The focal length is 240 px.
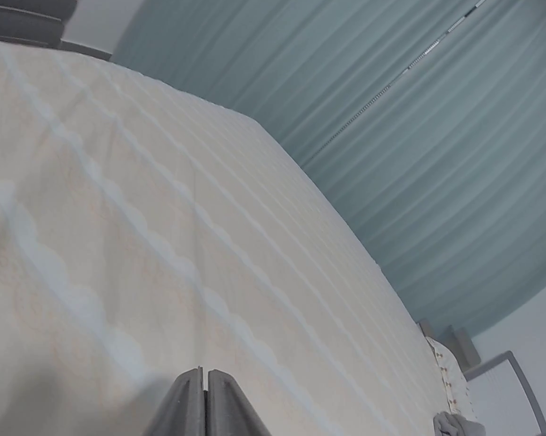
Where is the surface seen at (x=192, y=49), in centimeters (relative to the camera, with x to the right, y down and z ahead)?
(-46.6, -114.1, 141.7)

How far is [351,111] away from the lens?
1.325 meters

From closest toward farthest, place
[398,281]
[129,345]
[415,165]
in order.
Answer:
[129,345]
[415,165]
[398,281]

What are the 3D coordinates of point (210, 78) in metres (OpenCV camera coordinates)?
(-0.353, -0.905, 1.441)

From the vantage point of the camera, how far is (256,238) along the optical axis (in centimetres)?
28.5

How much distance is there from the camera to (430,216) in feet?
4.471

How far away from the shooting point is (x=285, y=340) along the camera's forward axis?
20.0cm

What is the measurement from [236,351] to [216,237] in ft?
0.347

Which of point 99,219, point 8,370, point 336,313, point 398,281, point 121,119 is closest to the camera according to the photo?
point 8,370

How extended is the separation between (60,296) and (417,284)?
1772 mm

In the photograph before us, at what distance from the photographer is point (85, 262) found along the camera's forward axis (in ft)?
0.337

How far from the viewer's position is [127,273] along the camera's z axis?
12.1 cm

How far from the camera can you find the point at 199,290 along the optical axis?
159 millimetres

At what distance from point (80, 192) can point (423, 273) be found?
173.9 cm

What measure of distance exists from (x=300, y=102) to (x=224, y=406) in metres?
1.499

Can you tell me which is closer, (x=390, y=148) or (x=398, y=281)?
(x=390, y=148)

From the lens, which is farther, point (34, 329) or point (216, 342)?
point (216, 342)

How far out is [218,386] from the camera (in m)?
0.071

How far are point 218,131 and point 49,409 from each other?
1.703 feet

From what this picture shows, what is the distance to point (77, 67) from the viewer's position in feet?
0.758

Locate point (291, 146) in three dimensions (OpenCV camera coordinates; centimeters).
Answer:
(11.4, -41.3, 143.2)

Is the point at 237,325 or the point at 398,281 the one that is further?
the point at 398,281

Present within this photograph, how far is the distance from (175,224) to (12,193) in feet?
0.393
